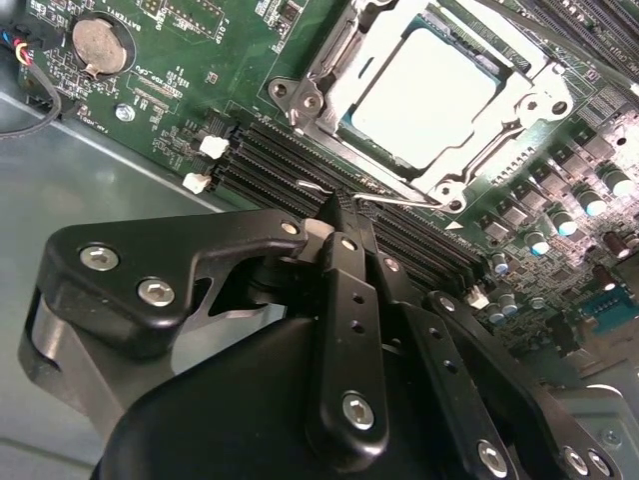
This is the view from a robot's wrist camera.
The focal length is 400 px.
what's the gap in depth from the point at (202, 161) to the point at (587, 382)
Reply in plain English.
Around 0.045 m deeper.

Check whether the point at (483, 352) lies at a greater depth than the point at (409, 397).
yep

Determine whether the point at (109, 391) is positioned at a distance of less than 0.028 m from the camera.
nope

distance from camera to the point at (405, 294)? Reply in plain English.
Roughly 0.111 m from the viewpoint.

